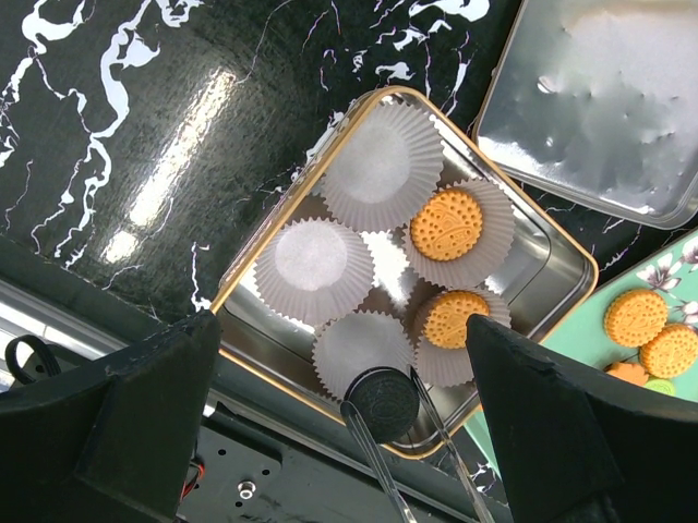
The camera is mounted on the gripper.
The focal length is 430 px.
depth at the spot at pixel <226, 292> - 237 mm
camera-to-spot at pixel <650, 114> distance - 288 mm
the spot at pixel <626, 410>–the spot at pixel <226, 292> distance - 204 mm
sensor-to-spot at pixel <626, 410> distance - 69 mm
